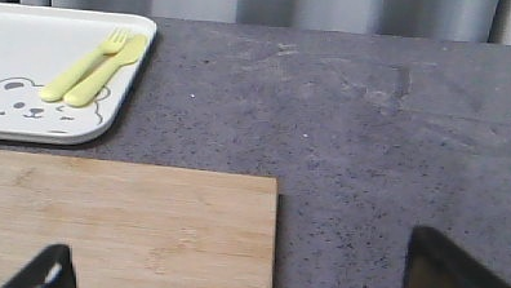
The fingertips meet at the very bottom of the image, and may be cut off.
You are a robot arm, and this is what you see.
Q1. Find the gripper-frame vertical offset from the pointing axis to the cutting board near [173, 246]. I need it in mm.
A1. down 141mm

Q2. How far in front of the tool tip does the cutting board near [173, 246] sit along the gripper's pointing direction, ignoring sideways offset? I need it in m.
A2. ~0.232m

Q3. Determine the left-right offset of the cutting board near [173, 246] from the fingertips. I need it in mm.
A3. left 41mm

